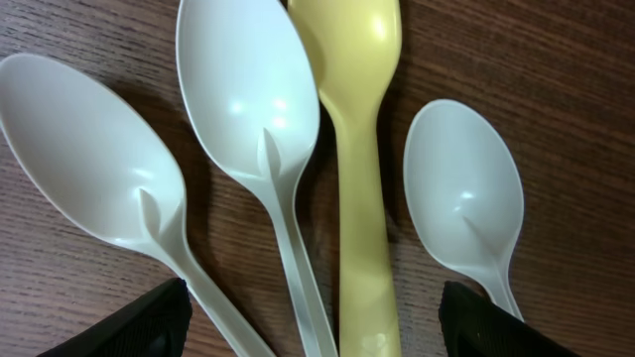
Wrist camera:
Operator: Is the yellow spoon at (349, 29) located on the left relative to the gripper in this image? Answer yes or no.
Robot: No.
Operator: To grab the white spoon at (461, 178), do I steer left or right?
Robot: That's right.
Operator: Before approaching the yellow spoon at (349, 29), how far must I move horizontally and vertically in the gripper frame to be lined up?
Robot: It's 1.0 centimeters to the right and 7.2 centimeters up in the gripper's frame.
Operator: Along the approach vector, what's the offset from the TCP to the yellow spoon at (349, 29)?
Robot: The yellow spoon at (349, 29): 3.3 centimeters.
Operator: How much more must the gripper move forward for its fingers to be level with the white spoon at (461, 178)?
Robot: Roughly 2.5 centimeters.
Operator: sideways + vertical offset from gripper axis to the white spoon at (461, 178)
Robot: The sideways and vertical offset from the gripper's axis to the white spoon at (461, 178) is 4.9 centimeters to the right and 2.7 centimeters up.
